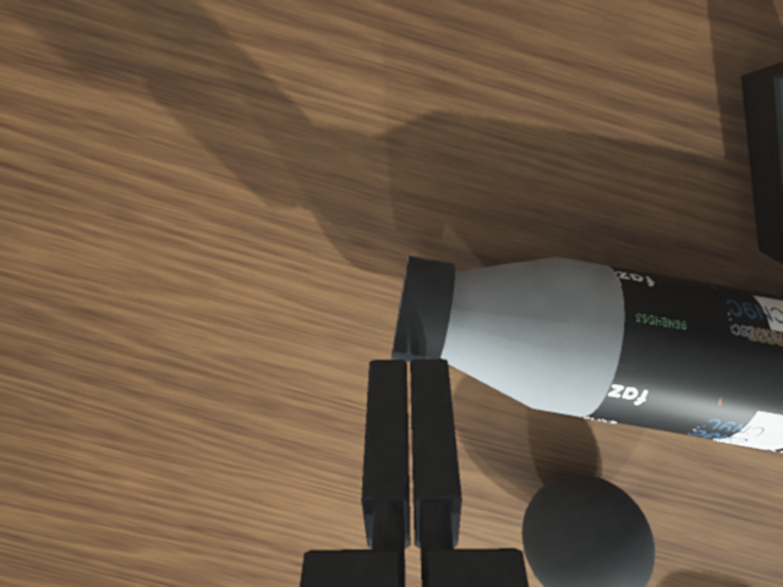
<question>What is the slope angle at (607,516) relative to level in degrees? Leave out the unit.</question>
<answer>66</answer>
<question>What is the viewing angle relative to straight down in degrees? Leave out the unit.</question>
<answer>24</answer>
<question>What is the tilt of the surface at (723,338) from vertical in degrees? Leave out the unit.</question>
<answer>49</answer>
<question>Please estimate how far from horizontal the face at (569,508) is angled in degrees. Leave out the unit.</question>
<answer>77</answer>
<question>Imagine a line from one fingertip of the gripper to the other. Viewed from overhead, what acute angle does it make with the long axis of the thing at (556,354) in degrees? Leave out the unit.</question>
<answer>11</answer>
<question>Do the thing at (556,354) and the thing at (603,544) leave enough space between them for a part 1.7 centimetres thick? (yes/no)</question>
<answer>yes</answer>
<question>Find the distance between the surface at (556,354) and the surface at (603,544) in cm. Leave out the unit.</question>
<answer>7.3</answer>
